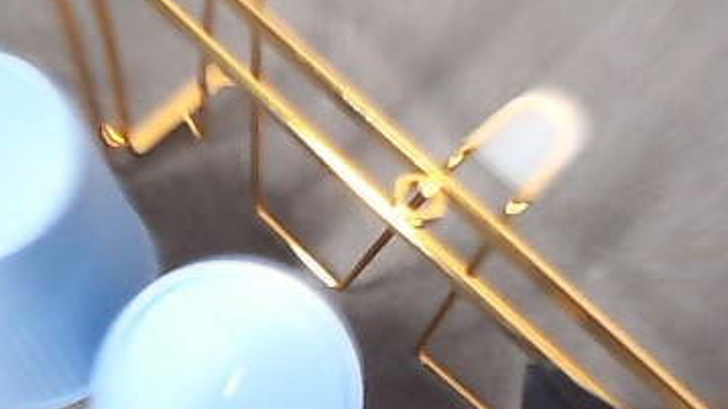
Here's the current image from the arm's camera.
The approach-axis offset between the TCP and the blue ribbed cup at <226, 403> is 0.052 metres.
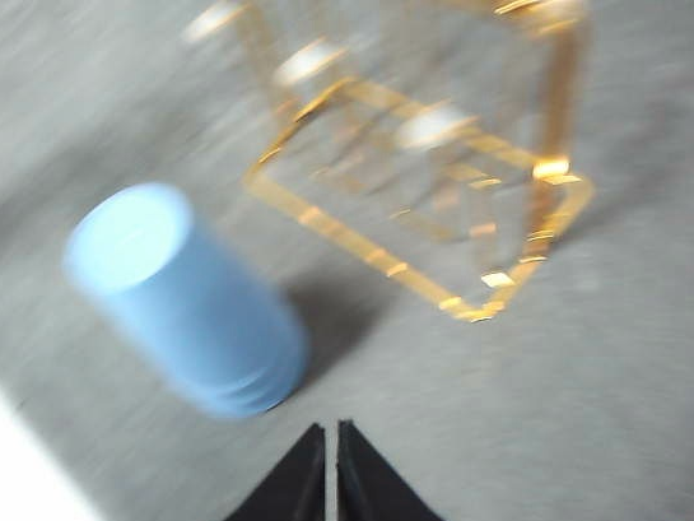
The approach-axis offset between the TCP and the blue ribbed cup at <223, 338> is 0.171 metres.
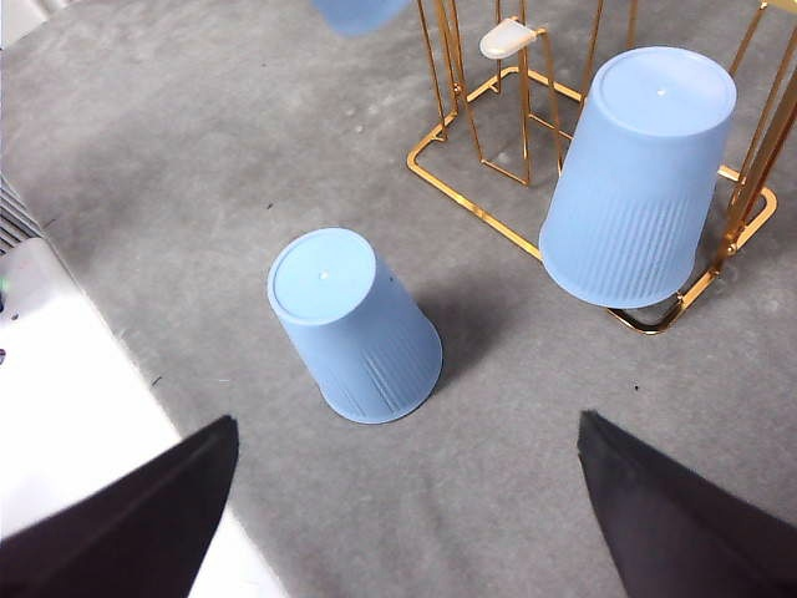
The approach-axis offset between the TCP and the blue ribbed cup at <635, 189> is 0.119 metres.
